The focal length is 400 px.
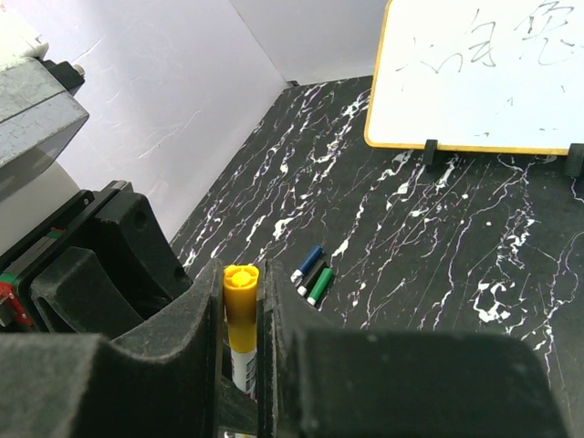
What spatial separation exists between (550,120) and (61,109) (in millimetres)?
443

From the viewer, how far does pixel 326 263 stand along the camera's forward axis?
50.7 cm

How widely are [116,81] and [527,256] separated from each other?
2.195ft

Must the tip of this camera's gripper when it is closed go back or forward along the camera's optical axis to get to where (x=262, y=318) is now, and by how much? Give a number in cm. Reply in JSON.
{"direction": "back", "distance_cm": 5.8}

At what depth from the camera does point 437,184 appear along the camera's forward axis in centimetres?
49.0

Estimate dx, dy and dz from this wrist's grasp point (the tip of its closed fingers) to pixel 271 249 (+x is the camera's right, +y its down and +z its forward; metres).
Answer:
(-0.013, 0.026, 0.432)

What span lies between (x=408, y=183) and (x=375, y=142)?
7.8 cm

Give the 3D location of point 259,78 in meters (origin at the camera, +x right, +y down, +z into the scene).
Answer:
(-0.074, -0.313, 0.885)

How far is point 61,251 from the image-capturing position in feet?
0.442

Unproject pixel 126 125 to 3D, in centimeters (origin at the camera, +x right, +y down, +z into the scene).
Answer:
(-30.2, -17.1, 70.3)

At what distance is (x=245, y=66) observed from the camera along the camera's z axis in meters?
0.855

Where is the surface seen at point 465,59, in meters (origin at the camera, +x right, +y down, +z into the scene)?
(0.201, -0.185, 0.472)

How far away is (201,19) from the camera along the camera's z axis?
2.528 feet

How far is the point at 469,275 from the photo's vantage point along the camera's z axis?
39.7 cm

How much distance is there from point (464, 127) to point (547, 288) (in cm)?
20.3

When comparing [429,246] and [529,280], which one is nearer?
[529,280]

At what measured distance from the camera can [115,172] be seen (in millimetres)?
702

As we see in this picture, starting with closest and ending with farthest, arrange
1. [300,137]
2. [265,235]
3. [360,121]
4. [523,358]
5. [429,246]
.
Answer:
[523,358] < [429,246] < [265,235] < [360,121] < [300,137]

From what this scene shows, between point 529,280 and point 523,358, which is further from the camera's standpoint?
point 529,280

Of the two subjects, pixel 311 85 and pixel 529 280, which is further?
pixel 311 85

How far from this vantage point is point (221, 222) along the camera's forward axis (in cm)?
69.9

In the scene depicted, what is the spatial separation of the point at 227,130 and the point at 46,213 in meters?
0.729

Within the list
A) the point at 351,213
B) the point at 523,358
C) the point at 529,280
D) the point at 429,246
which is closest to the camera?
the point at 523,358

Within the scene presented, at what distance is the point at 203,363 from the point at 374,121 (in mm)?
528

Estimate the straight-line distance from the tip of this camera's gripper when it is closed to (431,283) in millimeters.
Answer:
312

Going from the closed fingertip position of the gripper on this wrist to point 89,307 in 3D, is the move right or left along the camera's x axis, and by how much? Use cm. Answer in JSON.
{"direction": "left", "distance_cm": 5.2}

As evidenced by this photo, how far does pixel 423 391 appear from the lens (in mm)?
32
